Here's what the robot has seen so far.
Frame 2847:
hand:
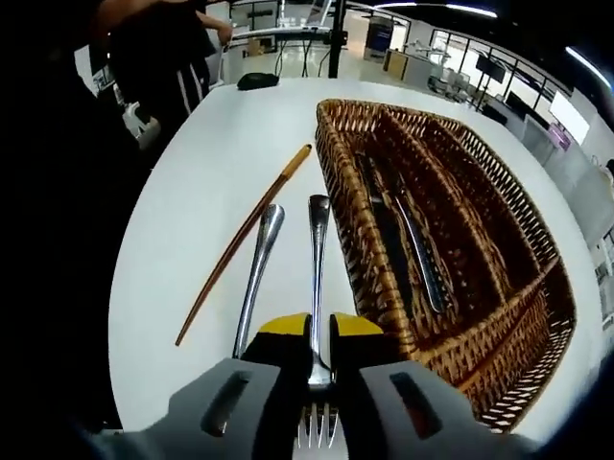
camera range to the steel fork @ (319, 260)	0.149 meters
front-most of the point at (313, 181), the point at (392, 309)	the point at (392, 309)
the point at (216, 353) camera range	0.099 meters
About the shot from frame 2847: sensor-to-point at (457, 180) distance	0.209 meters
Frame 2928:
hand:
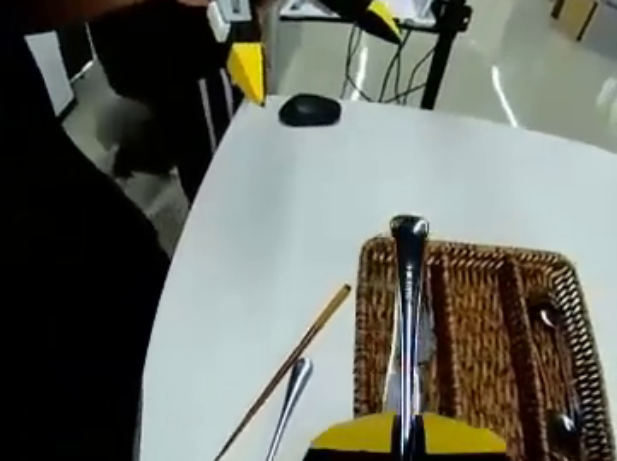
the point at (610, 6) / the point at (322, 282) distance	5.213 meters
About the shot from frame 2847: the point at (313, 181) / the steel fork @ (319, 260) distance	0.086 meters
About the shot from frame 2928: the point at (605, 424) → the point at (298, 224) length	0.421 meters
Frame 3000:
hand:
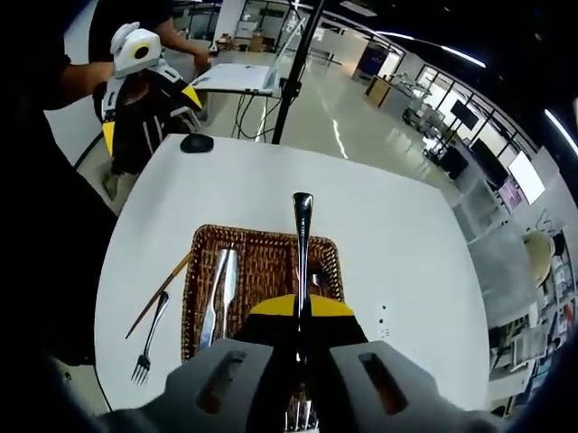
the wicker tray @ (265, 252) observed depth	0.352 meters
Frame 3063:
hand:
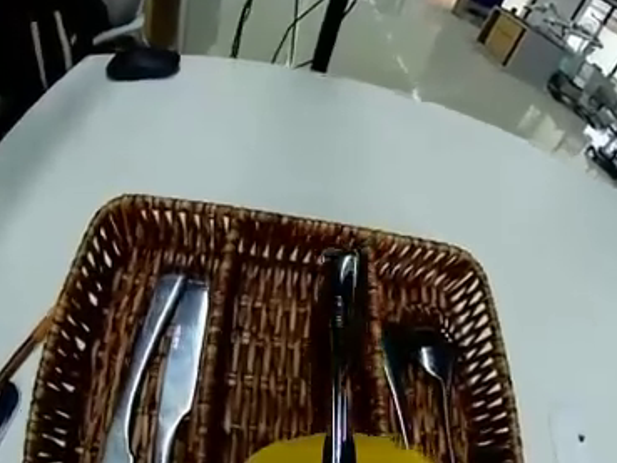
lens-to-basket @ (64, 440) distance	0.130 meters
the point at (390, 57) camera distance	2.916 meters
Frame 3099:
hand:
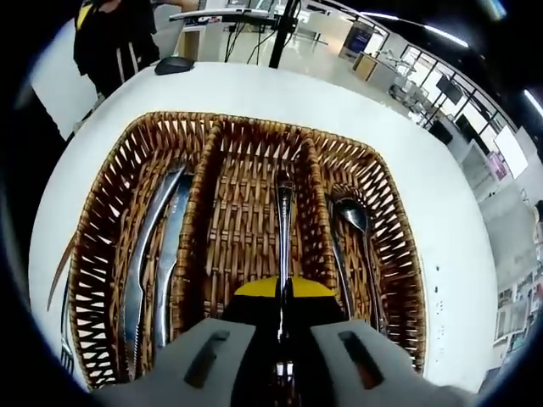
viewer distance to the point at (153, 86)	0.235 meters
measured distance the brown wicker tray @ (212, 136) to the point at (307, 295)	0.128 meters
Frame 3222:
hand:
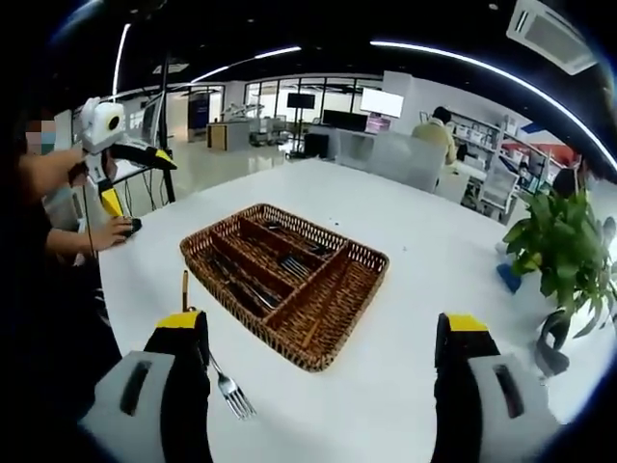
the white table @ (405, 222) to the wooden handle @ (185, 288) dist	0.685 meters
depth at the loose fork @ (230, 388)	0.181 meters
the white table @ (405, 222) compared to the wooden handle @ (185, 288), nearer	the wooden handle
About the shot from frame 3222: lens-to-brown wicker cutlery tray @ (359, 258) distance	0.425 meters
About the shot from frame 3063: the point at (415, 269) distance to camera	0.240 meters
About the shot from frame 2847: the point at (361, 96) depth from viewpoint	0.375 meters
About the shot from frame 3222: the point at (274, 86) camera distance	5.223 meters
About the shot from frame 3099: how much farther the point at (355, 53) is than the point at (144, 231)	4.062 meters
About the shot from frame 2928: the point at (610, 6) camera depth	2.685 meters
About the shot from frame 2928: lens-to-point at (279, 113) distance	0.576 meters
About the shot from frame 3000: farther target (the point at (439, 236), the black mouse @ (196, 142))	the point at (439, 236)
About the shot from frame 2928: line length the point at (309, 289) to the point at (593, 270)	0.396 meters
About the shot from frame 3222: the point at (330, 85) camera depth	4.891 meters
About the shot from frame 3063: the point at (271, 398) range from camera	0.184 meters
